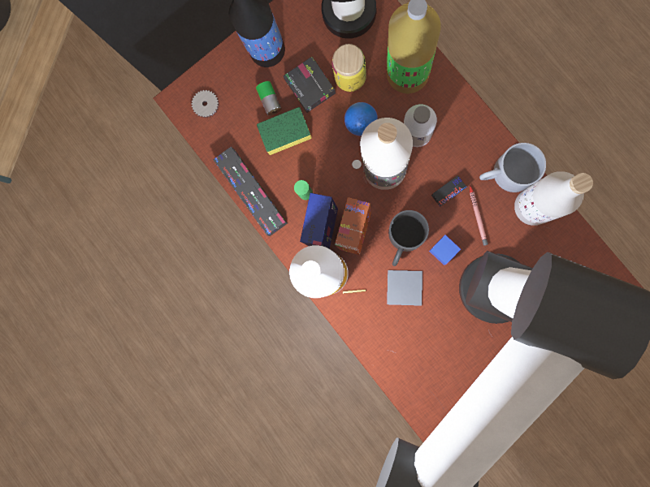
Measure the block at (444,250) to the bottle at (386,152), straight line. Around 0.30 metres, point to point.
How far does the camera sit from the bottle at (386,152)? 1.01 metres, roughly.
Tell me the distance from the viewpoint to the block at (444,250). 1.22 metres or so.
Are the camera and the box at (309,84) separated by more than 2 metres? Nope.
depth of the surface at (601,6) The depth is 1.96 metres.
